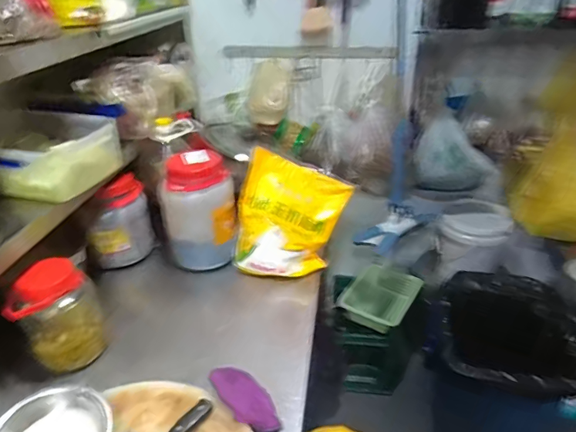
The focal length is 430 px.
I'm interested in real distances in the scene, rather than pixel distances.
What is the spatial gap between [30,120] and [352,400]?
1.310m

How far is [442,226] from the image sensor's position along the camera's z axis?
153.7 cm

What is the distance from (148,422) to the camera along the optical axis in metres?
0.696

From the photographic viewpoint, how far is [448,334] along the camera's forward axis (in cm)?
125.3

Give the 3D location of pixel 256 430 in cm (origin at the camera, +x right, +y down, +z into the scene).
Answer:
(-5.1, 34.8, 69.8)

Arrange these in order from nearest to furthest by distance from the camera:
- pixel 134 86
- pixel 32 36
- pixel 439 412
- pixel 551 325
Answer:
pixel 32 36 → pixel 134 86 → pixel 551 325 → pixel 439 412

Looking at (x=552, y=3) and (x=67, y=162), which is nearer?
(x=67, y=162)

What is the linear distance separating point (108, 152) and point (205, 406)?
0.534 meters

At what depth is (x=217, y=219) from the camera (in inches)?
41.85

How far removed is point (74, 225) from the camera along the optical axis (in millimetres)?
1076

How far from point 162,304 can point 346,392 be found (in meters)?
0.795

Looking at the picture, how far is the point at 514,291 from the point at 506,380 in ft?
1.108

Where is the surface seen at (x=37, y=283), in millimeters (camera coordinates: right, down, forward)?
(-444, 120, 763)

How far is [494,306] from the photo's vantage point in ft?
4.263

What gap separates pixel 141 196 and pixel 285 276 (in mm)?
425

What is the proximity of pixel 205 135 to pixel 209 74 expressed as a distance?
0.382 metres

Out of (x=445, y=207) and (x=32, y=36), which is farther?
(x=445, y=207)

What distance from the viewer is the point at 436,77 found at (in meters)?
1.499

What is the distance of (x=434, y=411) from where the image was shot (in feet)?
4.627

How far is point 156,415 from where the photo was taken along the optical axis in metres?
0.705

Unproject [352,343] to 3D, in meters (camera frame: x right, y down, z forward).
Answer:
(0.226, 0.448, 1.509)

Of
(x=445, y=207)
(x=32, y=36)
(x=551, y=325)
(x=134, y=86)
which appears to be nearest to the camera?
(x=32, y=36)
